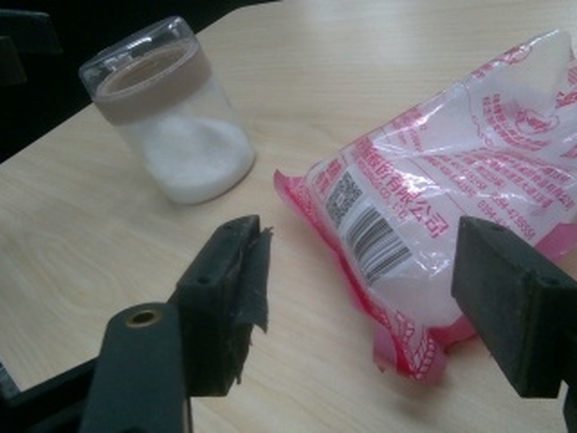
Q: In a 1x2 grid whose cells are indexed by increasing x, which cell contains the cup, column 0 or column 1?
A: column 0
Q: For the slowest grab of the cup, should the gripper parked at the left or right edge of the picture be used?
A: right
